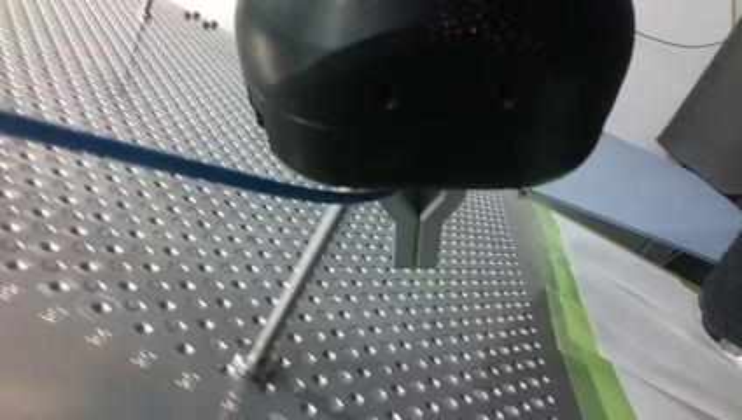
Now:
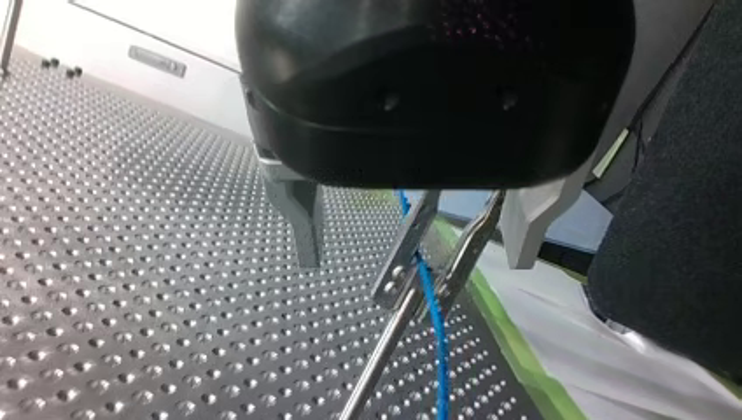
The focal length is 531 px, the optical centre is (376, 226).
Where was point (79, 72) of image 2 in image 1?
[214, 26]
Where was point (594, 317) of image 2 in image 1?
[703, 332]
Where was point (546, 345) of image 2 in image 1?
[616, 333]
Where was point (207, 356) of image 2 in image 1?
[221, 239]
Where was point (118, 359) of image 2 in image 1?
[138, 220]
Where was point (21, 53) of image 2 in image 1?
[165, 3]
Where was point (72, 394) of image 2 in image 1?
[84, 232]
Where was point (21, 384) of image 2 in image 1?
[46, 215]
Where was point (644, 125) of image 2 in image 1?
out of view
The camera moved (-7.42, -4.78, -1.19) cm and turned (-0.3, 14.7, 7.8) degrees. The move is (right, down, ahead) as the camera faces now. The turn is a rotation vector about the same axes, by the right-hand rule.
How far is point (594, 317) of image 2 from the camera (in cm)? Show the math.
Same point in image 1: (703, 332)
Lens distortion: small
With the camera's turn undone = (703, 332) rotated by (0.3, -14.7, -7.8) degrees = (547, 286)
Disparity in x = 547 - 594 = -47 px
Pixels from centre = 547 - 376 = 171 px
Depth = (focal length * move right - pixels from centre * move ahead) / disparity = (531 * (-7.42) - 171 * (-1.19)) / (-47) = (-3940.02 - (-203.49)) / (-47) = -3736.53 / (-47) = 79.5 cm
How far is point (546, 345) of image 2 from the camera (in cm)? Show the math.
Same point in image 1: (616, 333)
Lens distortion: small
With the camera's turn undone = (616, 333) rotated by (0.3, -14.7, -7.8) degrees = (477, 300)
Disparity in x = 477 - 546 = -69 px
Pixels from centre = 477 - 376 = 101 px
Depth = (focal length * move right - pixels from centre * move ahead) / disparity = (531 * (-7.42) - 101 * (-1.19)) / (-69) = (-3940.02 - (-120.19)) / (-69) = -3819.83 / (-69) = 55.4 cm
